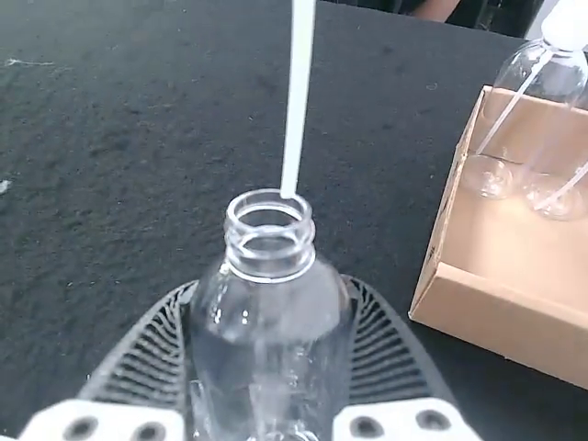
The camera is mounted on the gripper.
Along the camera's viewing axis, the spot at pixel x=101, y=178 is 27.3 centimetres out.
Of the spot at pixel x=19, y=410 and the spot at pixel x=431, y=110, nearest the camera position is the spot at pixel x=19, y=410.
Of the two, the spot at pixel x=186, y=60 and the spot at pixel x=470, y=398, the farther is the spot at pixel x=186, y=60.
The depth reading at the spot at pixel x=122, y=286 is 23.1 centimetres.
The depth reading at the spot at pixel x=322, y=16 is 35.9 centimetres.
